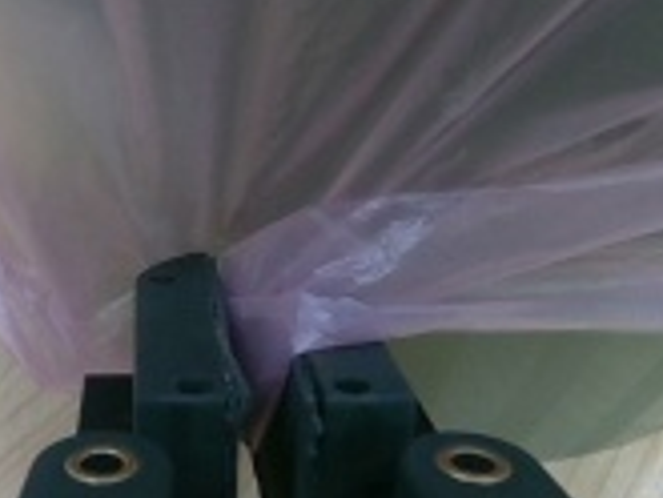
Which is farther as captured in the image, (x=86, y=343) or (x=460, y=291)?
(x=86, y=343)

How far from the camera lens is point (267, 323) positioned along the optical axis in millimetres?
99

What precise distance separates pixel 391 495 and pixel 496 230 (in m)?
0.034

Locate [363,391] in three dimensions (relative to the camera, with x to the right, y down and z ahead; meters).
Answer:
(0.003, 0.014, 0.087)

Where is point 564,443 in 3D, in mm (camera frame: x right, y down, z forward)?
(39, 34, 158)

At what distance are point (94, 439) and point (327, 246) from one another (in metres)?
0.036

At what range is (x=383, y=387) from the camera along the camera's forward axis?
8.5cm

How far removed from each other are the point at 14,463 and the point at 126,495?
0.091 m

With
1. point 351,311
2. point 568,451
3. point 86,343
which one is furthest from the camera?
point 568,451

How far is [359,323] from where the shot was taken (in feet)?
0.323

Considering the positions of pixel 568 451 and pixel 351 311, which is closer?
pixel 351 311

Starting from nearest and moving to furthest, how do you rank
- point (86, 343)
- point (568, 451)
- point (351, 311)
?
point (351, 311) < point (86, 343) < point (568, 451)

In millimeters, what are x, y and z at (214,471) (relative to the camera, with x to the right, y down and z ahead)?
(-11, 21, 80)

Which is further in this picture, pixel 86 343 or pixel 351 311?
pixel 86 343

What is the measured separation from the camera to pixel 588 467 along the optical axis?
161 mm

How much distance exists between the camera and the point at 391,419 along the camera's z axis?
0.273 ft

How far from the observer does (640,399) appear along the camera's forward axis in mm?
154

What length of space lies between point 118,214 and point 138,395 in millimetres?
34

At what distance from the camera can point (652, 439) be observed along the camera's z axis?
0.545 ft

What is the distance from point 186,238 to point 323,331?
2.2cm

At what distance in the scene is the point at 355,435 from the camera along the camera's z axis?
0.083m

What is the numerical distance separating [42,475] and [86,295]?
56 mm

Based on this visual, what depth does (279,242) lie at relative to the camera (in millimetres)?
101
